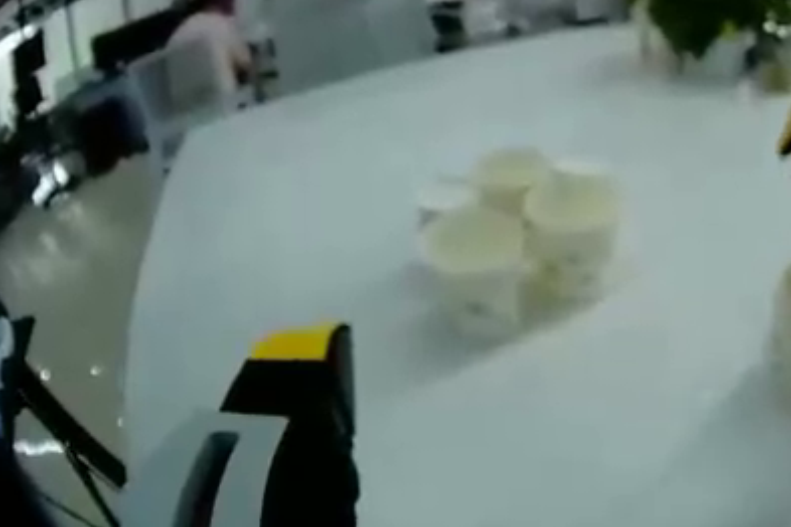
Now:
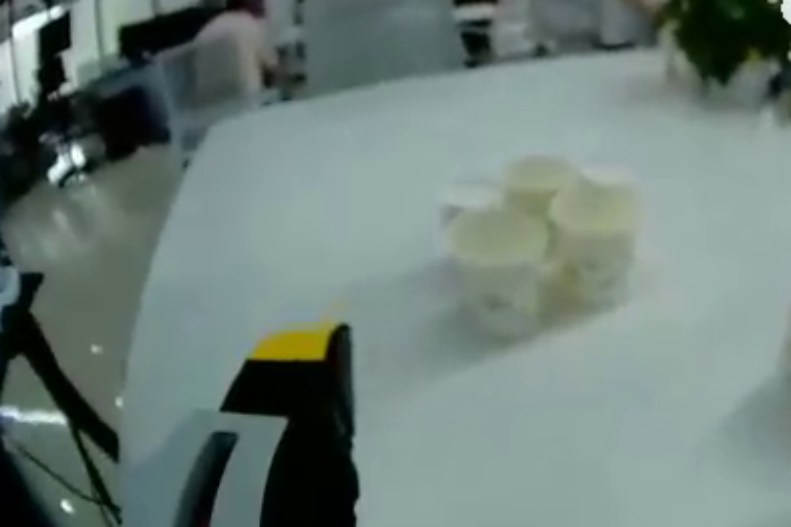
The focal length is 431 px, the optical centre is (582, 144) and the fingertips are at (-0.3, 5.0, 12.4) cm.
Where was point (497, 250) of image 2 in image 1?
[472, 255]
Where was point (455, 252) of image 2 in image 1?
[431, 259]
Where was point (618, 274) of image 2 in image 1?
[599, 269]
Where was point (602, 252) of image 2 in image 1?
[582, 246]
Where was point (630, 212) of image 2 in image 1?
[608, 204]
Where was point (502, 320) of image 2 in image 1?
[483, 325]
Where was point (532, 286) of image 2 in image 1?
[511, 289]
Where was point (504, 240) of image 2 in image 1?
[479, 244]
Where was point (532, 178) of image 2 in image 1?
[504, 174]
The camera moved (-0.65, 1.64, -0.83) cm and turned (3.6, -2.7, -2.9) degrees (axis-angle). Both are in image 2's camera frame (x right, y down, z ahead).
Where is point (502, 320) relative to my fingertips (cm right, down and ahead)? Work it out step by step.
Same point in image 1: (483, 325)
Lens distortion: significant, but it mostly cancels in the depth
With the camera's turn undone = (483, 325) rotated by (-3.6, 2.7, 2.9) degrees = (492, 351)
Parallax in y = 351 - 320 = 31 px
Pixels from centre = 351 - 144 = 207 px
Depth = (focal length * move down - pixels from centre * move ahead) / parallax = (431 * 1.64 - 207 * (-0.83)) / 31 = (706.84 - (-171.81)) / 31 = 878.65 / 31 = 28.3 cm
Right of the camera ≈ -5.7 cm
Down from the camera ≈ 12.5 cm
Offset = (right, down, depth) - fingertips = (-5.7, 12.5, 28.3) - (-0.3, 5.0, 12.4) = (-5.4, 7.5, 15.9) cm
Between the fingers? no
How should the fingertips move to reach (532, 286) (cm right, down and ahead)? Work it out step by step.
Same point in image 1: (511, 289)
Lens distortion: small
With the camera's turn undone = (511, 289) rotated by (-3.6, 2.7, 2.9) degrees = (522, 315)
Parallax in y = 315 - 286 = 29 px
Pixels from centre = 315 - 144 = 171 px
Depth = (focal length * move down - pixels from centre * move ahead) / parallax = (431 * 1.64 - 171 * (-0.83)) / 29 = (706.84 - (-141.93)) / 29 = 848.77 / 29 = 29.3 cm
Right of the camera ≈ -3.6 cm
Down from the camera ≈ 10.1 cm
Offset = (right, down, depth) - fingertips = (-3.6, 10.1, 29.3) - (-0.3, 5.0, 12.4) = (-3.3, 5.1, 16.9) cm
Between the fingers? no
